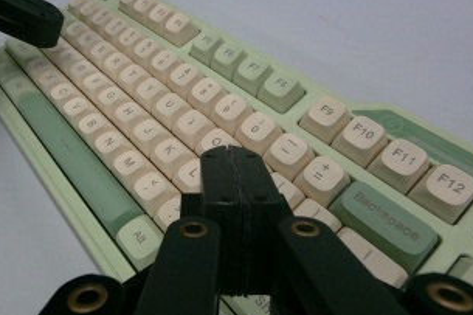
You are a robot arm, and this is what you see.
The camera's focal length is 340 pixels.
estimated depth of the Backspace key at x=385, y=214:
129 mm.
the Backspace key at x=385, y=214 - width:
17 mm.
